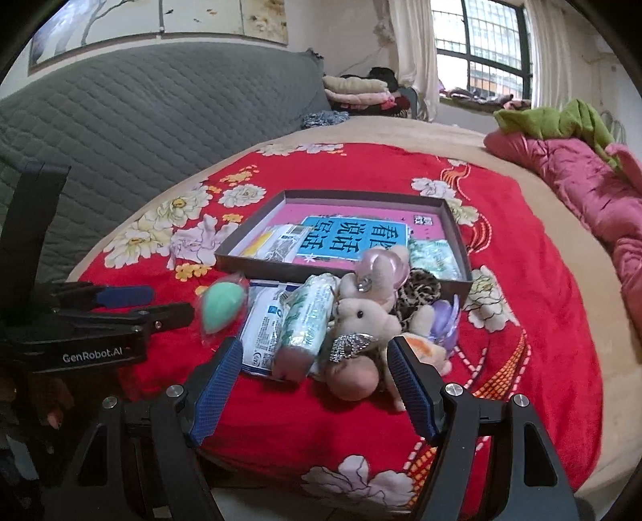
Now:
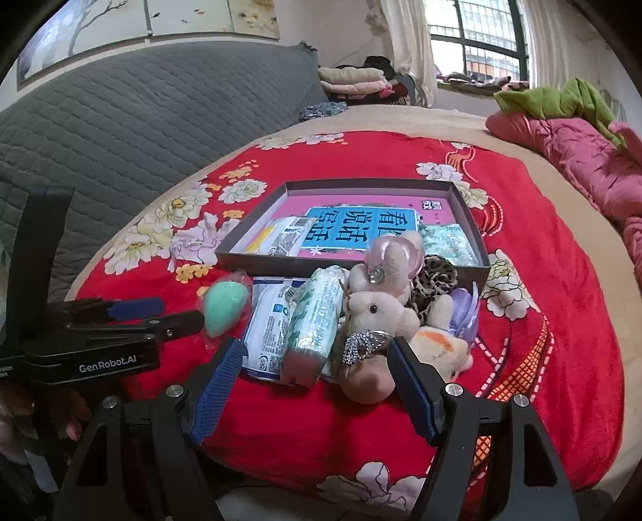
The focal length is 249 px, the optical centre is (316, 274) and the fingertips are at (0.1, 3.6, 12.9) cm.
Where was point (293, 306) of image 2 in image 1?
[287, 309]
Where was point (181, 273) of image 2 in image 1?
[180, 271]
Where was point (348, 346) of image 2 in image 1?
[335, 347]
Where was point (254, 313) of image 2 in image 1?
[250, 313]
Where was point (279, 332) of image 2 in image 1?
[272, 332]
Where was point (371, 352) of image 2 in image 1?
[356, 352]
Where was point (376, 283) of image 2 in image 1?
[363, 292]
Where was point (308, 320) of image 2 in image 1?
[301, 321]
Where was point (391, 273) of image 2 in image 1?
[377, 283]
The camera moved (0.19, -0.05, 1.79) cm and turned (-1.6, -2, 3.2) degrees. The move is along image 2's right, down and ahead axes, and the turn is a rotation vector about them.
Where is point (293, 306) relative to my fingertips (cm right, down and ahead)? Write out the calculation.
Same point in image 1: (287, 309)
Lens distortion: small
Corrected for the turn = (287, 309) rotated by (1.6, 2, -3.2) degrees = (298, 303)
Shift in x = 298 - 293 = 5 px, too small to triangulate
Estimated depth: about 21.7 cm
Right of the camera = (x - centre x) * depth / focal length = (293 - 316) * 21.7 / 249 = -2.0 cm
Down from the camera = (y - centre y) * depth / focal length = (306 - 274) * 21.7 / 249 = 2.8 cm
From the fingertips = (right, down, depth) - fingertips = (-2.0, 2.8, 21.7) - (0.1, 3.6, 12.9) = (-2.1, -0.8, 8.8) cm
Would closing now pinch that exact spot? no
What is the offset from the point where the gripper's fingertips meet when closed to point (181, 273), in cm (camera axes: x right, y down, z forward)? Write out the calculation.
Same point in image 1: (180, 271)
Lens distortion: noticeable, but triangulation still works here
Corrected for the turn = (180, 271) rotated by (1.6, 2, -3.2) degrees = (191, 271)
Shift in x = 191 - 181 = 10 px
Pixels from centre = 191 - 316 = -125 px
Depth = (focal length * move right - pixels from centre * move ahead) / shift = (249 * 0.19 - (-125) * 1.79) / 10 = (47.31 - (-223.75)) / 10 = 271.06 / 10 = 27.1 cm
Right of the camera: about -16.6 cm
Down from the camera: about -0.2 cm
From the fingertips = (right, down, depth) - fingertips = (-16.6, -0.2, 27.1) - (0.1, 3.6, 12.9) = (-16.7, -3.8, 14.2) cm
Would closing now pinch that exact spot? no
